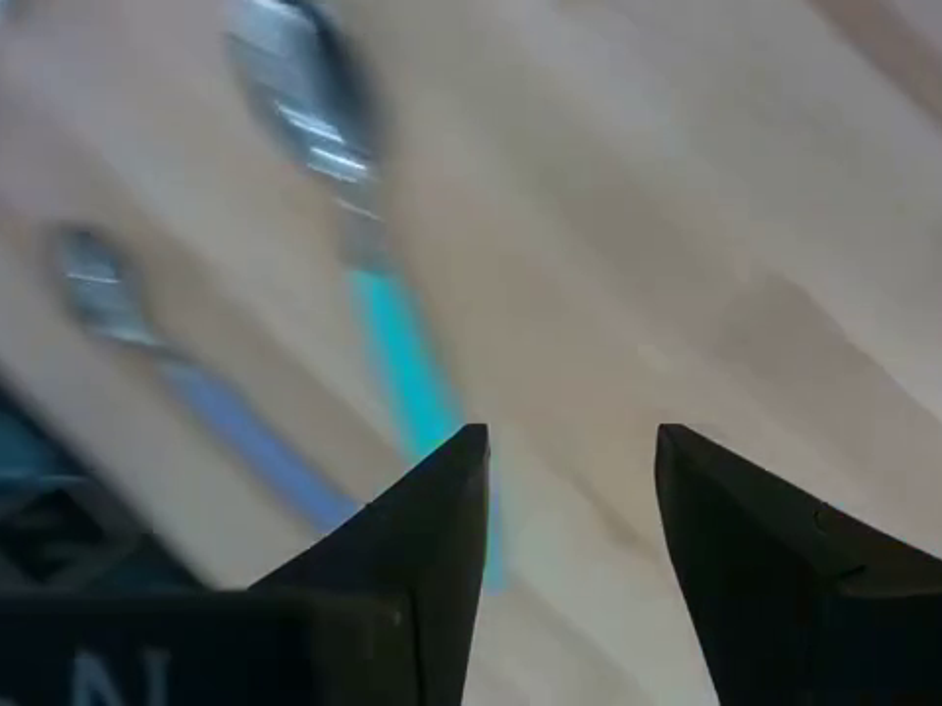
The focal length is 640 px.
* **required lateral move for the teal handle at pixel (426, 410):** Left.
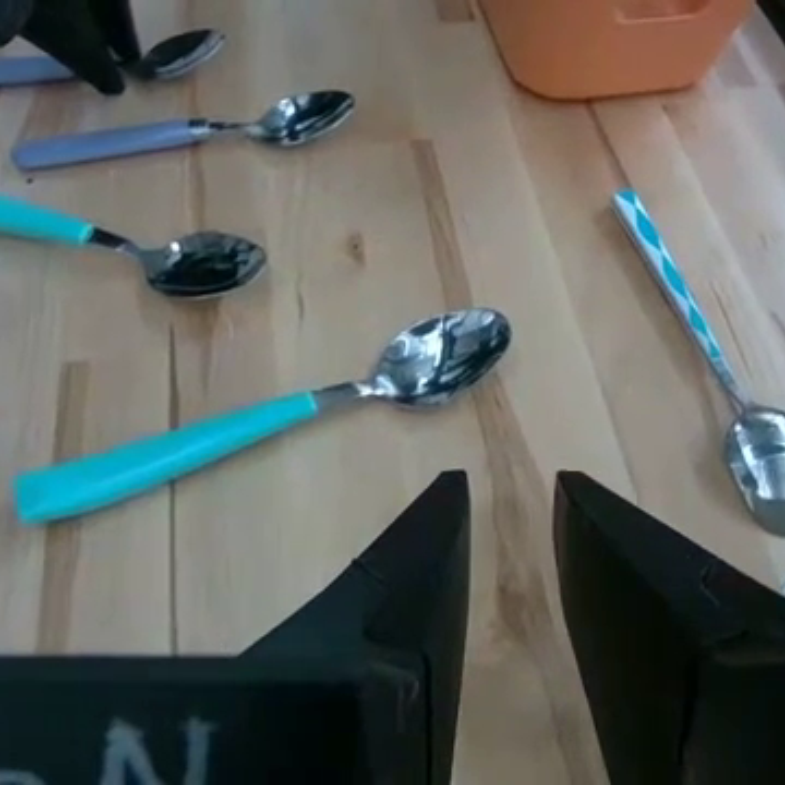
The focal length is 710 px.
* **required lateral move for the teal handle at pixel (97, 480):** Left.
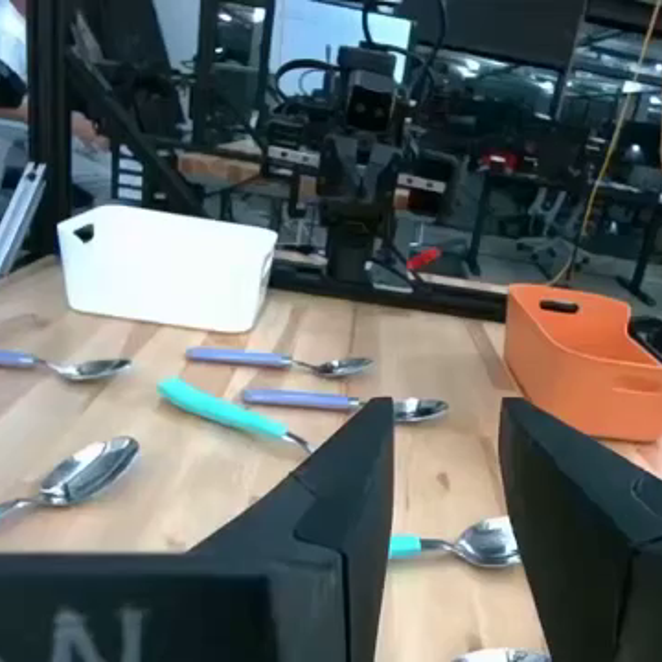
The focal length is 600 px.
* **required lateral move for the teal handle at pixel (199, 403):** Left.
